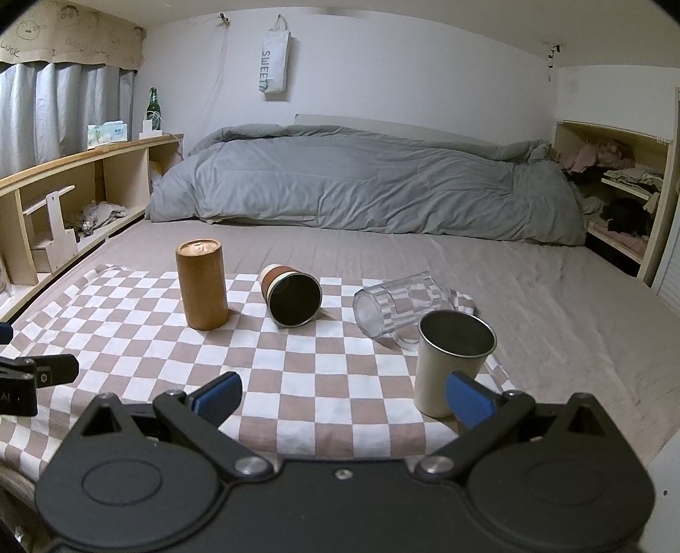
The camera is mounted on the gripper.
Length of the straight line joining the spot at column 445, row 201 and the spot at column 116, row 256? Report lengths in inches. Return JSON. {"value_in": 45.5}
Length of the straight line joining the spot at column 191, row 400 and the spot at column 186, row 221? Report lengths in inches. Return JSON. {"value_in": 45.0}
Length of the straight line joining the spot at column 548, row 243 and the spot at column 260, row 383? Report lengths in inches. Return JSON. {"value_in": 52.3}
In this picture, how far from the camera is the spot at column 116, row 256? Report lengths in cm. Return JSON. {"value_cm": 76.6}
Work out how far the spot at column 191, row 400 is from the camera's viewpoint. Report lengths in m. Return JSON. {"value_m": 0.091}
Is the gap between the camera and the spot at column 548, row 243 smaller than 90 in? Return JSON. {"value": true}
